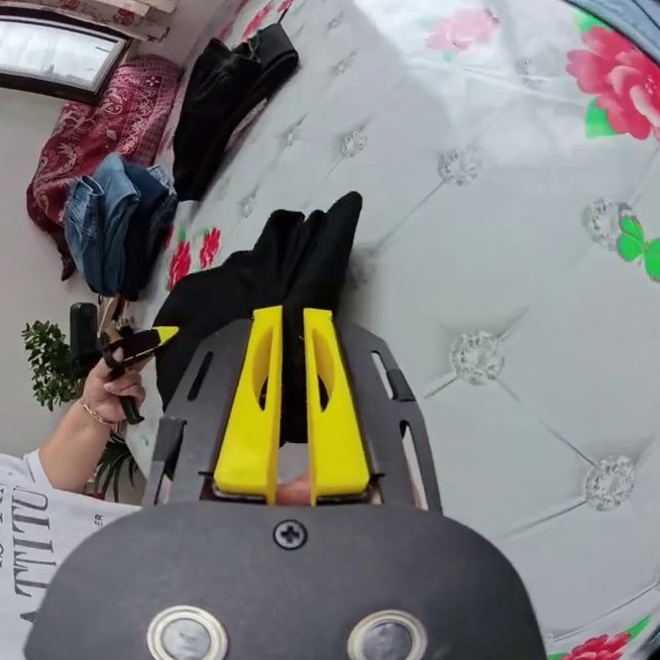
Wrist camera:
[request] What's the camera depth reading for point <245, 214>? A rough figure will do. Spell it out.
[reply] Thirty-four centimetres
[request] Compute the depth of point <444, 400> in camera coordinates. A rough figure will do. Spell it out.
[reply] Sixteen centimetres
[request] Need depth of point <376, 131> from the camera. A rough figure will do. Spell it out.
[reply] Twenty-one centimetres
